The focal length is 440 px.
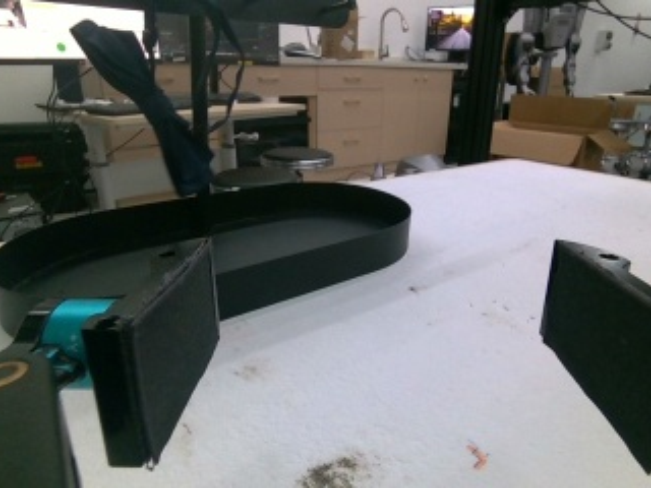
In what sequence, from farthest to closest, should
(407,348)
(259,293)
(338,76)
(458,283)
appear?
(338,76)
(458,283)
(259,293)
(407,348)

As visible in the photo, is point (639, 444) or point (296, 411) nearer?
point (639, 444)

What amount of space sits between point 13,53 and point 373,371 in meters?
1.654

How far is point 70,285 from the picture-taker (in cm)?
29.8

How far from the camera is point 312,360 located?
0.226m

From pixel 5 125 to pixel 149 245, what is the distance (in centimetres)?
261.0

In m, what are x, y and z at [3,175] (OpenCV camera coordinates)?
(-1.708, -0.361, 2.372)

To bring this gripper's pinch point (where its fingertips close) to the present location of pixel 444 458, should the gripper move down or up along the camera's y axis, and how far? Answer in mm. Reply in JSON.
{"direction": "down", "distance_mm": 75}

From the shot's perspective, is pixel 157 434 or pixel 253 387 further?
pixel 253 387

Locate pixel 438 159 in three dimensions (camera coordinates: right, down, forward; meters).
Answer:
(0.699, -0.522, 2.715)

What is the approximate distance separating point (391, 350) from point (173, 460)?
0.381 ft

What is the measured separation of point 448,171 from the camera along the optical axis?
2.087 feet

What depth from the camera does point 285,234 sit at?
15.55 inches

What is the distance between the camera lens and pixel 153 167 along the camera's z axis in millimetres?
1851

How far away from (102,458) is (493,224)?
0.367 metres

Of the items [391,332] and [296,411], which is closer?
[296,411]

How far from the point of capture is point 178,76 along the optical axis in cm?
243.4

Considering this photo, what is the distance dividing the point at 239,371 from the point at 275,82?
273.7cm

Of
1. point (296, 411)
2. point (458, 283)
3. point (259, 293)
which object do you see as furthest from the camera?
point (458, 283)

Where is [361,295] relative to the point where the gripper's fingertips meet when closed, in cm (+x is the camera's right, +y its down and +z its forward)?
(1.1, 2.7, 17.6)

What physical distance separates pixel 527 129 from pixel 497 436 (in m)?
2.250

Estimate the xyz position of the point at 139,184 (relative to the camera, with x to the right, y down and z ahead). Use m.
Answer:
(-0.764, -0.247, 1.832)

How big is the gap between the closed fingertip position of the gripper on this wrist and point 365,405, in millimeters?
104

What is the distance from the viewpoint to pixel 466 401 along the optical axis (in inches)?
7.73

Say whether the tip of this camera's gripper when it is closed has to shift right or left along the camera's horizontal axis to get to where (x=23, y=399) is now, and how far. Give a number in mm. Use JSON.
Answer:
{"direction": "left", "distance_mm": 51}

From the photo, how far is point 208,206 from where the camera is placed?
391 mm

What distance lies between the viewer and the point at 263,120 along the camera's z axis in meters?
2.703
